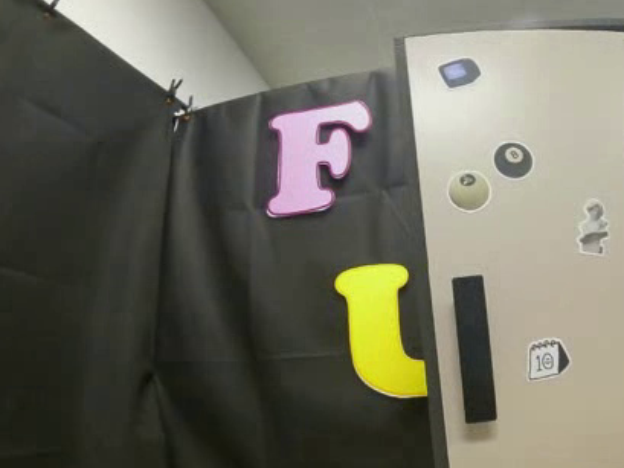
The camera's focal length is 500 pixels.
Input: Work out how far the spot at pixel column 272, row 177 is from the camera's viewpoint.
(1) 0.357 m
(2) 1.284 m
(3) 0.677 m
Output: 2
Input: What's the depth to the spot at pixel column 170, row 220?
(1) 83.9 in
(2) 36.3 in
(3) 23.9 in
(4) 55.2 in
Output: 4
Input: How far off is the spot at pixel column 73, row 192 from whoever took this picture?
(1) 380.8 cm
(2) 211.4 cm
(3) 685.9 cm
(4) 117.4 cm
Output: 4
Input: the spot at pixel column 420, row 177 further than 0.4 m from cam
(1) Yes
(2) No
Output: 1
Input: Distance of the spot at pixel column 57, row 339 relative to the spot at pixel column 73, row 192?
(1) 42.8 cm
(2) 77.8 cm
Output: 1
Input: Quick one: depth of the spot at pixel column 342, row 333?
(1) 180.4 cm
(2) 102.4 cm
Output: 2
